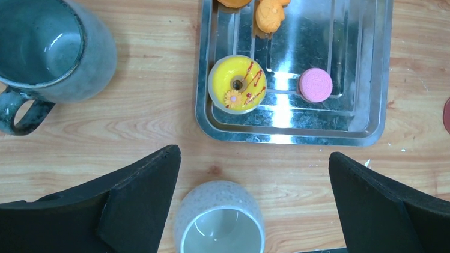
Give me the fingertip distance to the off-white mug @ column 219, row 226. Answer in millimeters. Roughly 202 mm.
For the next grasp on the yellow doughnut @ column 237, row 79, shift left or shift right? For the yellow doughnut @ column 237, row 79, it's left.
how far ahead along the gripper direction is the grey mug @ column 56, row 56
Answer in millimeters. Something like 146 mm.
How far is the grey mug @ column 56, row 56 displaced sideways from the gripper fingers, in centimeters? I'd say 21.6 cm to the left.
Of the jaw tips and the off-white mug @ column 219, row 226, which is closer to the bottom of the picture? The off-white mug @ column 219, row 226 is closer to the bottom edge than the jaw tips.
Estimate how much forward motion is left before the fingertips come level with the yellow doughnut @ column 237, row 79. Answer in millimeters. Around 146 mm forward.
